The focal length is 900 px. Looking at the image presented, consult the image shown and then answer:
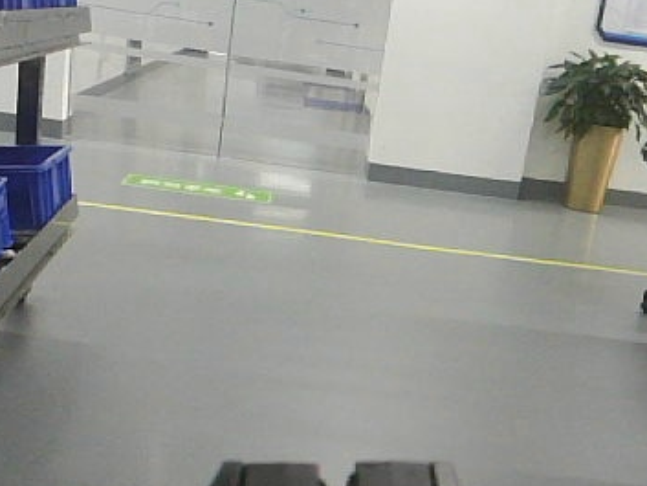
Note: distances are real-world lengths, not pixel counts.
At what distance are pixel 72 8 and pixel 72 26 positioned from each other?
1.81 inches

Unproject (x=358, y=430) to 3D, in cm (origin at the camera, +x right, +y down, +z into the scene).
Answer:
(8.9, 46.6, 224.1)

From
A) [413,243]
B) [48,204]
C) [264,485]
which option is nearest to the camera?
[264,485]

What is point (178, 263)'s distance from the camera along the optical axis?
338.8 centimetres

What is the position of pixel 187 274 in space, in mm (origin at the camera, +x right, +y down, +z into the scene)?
(-489, 114, 3276)

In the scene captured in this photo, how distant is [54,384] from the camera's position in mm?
2256

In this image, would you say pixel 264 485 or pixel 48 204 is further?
pixel 48 204

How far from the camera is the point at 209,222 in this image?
4.034 metres

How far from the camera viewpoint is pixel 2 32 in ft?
5.815

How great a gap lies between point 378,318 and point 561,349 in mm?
620

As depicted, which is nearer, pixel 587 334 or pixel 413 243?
pixel 587 334

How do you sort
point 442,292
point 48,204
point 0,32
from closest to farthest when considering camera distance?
point 0,32 < point 48,204 < point 442,292

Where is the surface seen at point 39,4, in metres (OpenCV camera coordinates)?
(-0.658, -0.554, 2.125)

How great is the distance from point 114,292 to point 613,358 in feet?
5.466

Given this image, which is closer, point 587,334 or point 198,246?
point 587,334

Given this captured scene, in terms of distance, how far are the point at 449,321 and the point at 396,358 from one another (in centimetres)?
45.9

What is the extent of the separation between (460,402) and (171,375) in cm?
79.5

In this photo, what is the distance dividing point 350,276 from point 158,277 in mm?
768

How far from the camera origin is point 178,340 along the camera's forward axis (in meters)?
2.652

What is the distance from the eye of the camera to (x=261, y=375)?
249.1 cm

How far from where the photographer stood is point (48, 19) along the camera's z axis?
6.943 feet

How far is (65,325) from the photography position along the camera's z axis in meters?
2.647

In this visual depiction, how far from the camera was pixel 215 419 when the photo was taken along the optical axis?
2.194 metres
